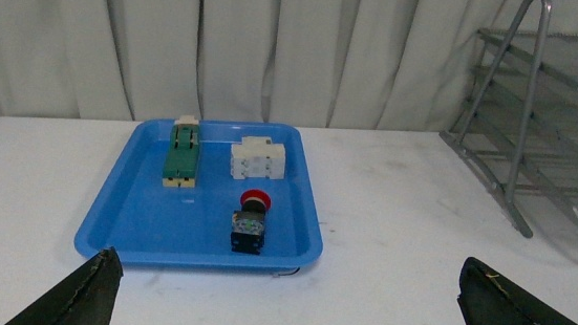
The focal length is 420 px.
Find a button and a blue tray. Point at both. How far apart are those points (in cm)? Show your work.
Button: at (250, 219), depth ~ 47.6 cm
Blue tray: at (135, 221), depth ~ 51.7 cm
Offset across the image ~ 14.1 cm
Depth offset = 51.7 - 47.6 = 4.1 cm
Distance = sqrt(offset across the image**2 + depth offset**2) = sqrt(14.1**2 + 4.1**2) = 14.7 cm
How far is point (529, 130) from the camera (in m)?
0.560
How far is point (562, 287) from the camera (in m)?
0.446
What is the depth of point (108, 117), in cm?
74.3
